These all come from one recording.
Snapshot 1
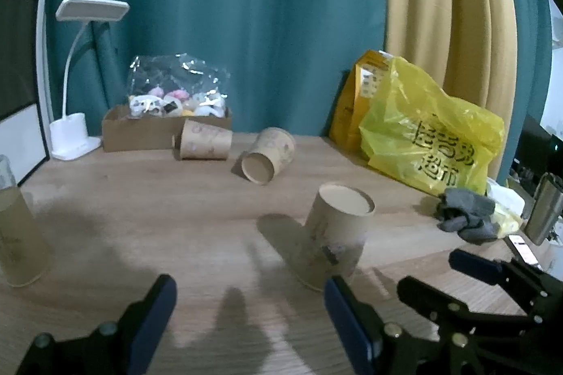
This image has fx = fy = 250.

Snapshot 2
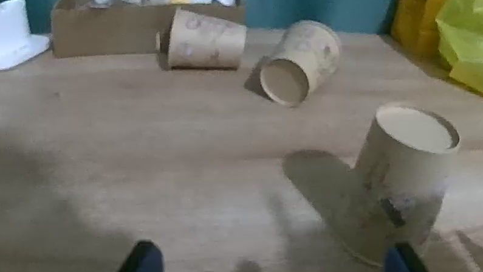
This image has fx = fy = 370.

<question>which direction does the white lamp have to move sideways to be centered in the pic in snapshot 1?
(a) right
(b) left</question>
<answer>a</answer>
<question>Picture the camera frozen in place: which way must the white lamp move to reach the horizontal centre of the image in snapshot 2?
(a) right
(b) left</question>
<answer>a</answer>
